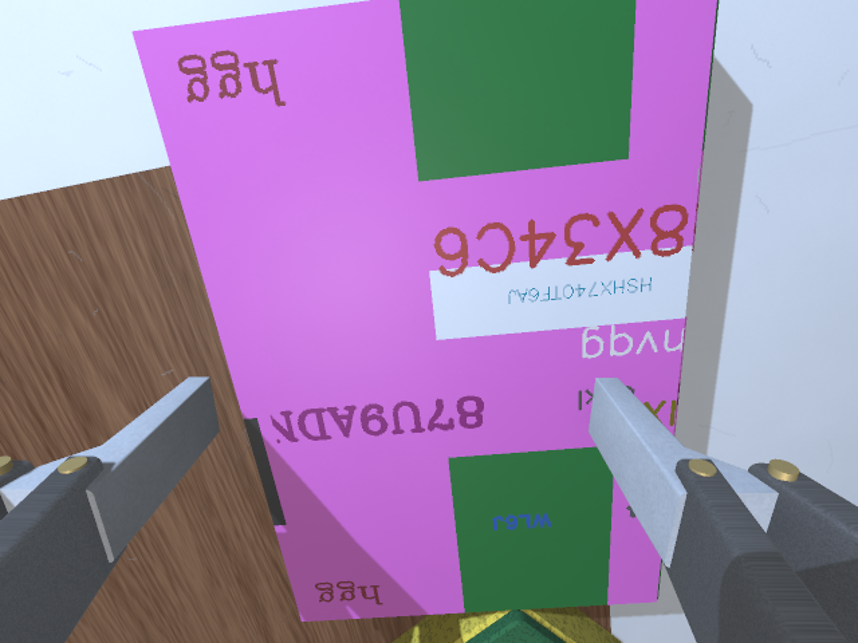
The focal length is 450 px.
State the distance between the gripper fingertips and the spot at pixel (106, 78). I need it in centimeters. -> The straight-line distance between the gripper tips and the spot at pixel (106, 78) is 12.3 cm.
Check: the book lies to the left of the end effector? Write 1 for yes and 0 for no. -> 0
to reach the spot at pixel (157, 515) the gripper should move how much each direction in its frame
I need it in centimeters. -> For the jaws to reach the spot at pixel (157, 515), they need to travel 10.1 cm to the left, 6.6 cm down and 2.7 cm forward.
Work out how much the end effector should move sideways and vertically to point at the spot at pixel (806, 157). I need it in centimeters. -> Getting the TCP in line with the spot at pixel (806, 157) takes 11.5 cm to the right and 6.7 cm up.
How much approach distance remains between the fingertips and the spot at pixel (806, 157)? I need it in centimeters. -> Counting only the direction the gripper points, the spot at pixel (806, 157) is ahead of the jaw tips by 2.5 cm.
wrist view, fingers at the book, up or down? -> Judging by the wrist camera, the tool tip reaches alignment with the book by moving up.
